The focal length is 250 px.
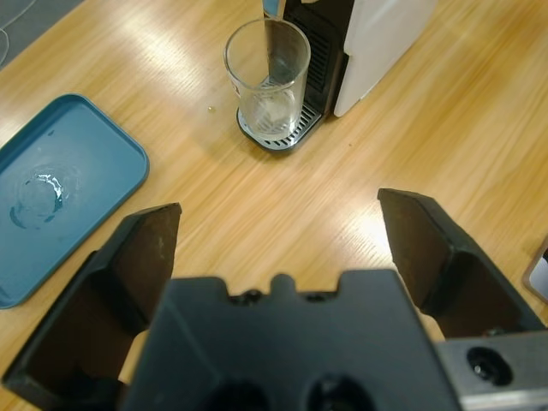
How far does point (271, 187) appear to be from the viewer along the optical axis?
301mm

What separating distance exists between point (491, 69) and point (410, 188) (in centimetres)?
21.1

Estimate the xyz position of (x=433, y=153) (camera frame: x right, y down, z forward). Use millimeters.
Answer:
(186, -83, 307)

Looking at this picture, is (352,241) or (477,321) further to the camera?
(352,241)

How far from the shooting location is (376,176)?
302mm

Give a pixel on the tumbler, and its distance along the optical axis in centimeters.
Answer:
[268,78], 29.5 centimeters

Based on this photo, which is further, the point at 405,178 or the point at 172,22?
the point at 172,22

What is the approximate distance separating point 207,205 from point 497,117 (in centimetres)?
37.6

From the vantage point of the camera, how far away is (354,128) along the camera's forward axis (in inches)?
12.42

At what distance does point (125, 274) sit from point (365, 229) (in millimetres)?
256

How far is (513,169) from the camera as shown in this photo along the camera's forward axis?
0.301m

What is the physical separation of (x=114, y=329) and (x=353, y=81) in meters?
0.282

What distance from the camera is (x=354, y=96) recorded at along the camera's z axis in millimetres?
292

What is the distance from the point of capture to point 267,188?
30.1 cm

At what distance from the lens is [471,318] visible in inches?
2.83

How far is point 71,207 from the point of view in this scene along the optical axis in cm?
29.6

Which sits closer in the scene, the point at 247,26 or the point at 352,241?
the point at 247,26

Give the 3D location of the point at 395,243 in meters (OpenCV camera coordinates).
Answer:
(0.048, 0.009, 0.105)
